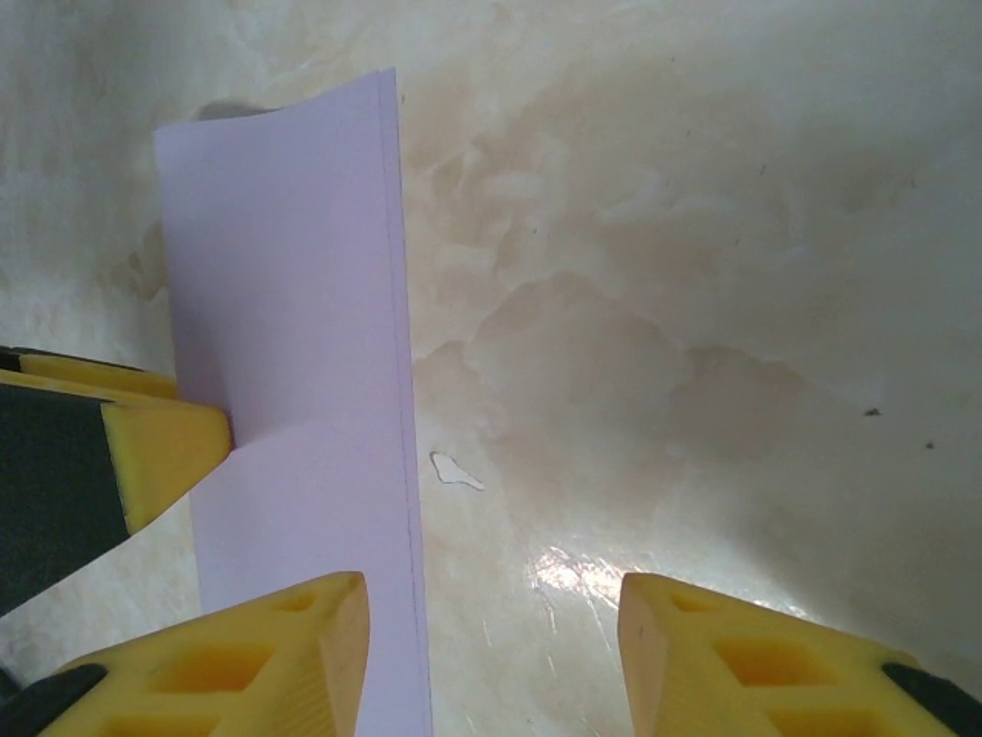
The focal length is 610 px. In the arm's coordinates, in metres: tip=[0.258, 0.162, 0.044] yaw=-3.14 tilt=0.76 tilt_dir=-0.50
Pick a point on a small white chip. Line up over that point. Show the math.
Small white chip: at (456, 472)
Spot straight below the gripper: (604, 537)
Offset right in the picture ~ -0.039 m
Offset up in the picture ~ 0.007 m
Picture right, in the arm's axes = (cos(yaw), sin(yaw)) = (cos(-3.14), sin(-3.14)) = (-1.000, -0.002)
Picture up, in the arm's axes = (-sin(yaw), cos(yaw)) = (0.002, -1.000)
Move = offset right * picture right + offset up * picture up = -0.039 * (-1.000, -0.002) + 0.007 * (0.002, -1.000) = (0.039, -0.007) m
New position = tip + move = (0.258, 0.162) + (0.039, -0.007) = (0.297, 0.155) m
Distance to move = sqrt(0.039**2 + (-0.007)**2) = 0.040 m
Lined up before the move (within 0.02 m)? 0.040 >= 0.02, so no
